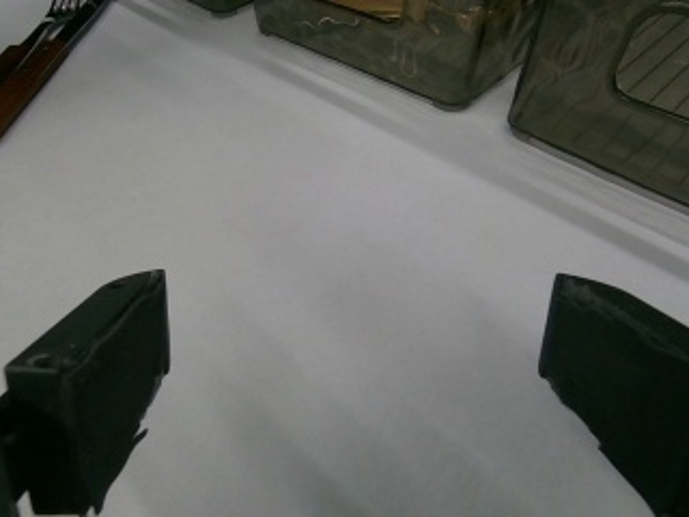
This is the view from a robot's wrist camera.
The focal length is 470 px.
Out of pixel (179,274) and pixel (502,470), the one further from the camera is pixel (179,274).
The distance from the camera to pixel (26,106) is 24.6 centimetres.
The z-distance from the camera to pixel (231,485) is 12.2 centimetres.
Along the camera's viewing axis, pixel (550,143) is 20.2 centimetres out.
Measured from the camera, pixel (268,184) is 19.7 centimetres away.
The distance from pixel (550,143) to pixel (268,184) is 11.9 centimetres.
